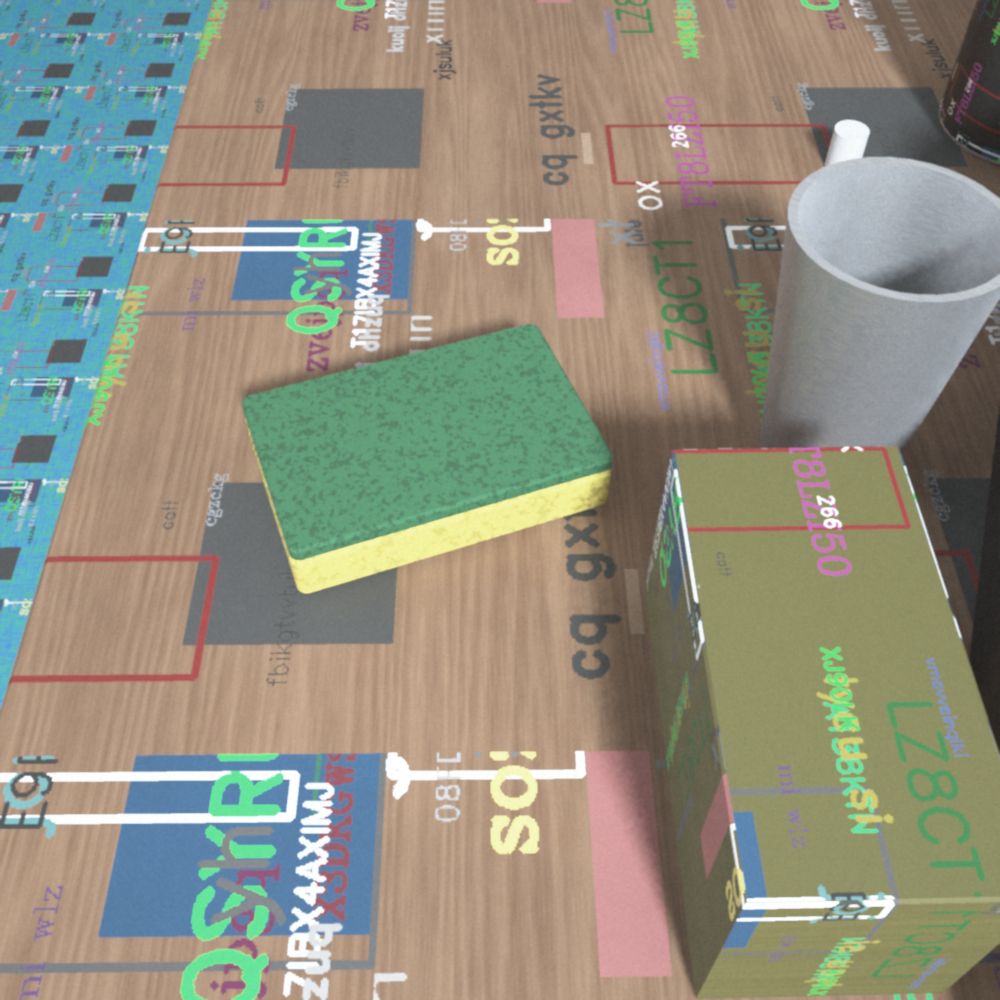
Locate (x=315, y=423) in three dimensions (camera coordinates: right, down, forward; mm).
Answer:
(-62, -26, 371)

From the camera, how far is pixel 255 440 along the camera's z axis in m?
0.367

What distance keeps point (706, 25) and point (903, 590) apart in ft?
1.342

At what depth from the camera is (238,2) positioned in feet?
1.951

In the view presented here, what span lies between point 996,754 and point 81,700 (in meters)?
0.252

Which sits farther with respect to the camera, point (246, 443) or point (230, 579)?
point (246, 443)

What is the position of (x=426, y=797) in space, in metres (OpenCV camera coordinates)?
(-0.021, 0.084, 0.315)

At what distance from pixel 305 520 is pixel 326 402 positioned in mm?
51

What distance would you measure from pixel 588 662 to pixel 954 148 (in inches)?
12.93

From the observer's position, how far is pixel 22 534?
129.4cm

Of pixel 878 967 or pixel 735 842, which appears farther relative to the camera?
pixel 878 967

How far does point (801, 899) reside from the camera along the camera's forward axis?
0.748ft

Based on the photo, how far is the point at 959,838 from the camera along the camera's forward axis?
0.775ft

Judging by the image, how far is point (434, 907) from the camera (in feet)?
0.972

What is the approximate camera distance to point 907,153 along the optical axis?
20.13 inches

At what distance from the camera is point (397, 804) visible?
314mm

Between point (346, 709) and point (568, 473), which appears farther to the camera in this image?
point (568, 473)
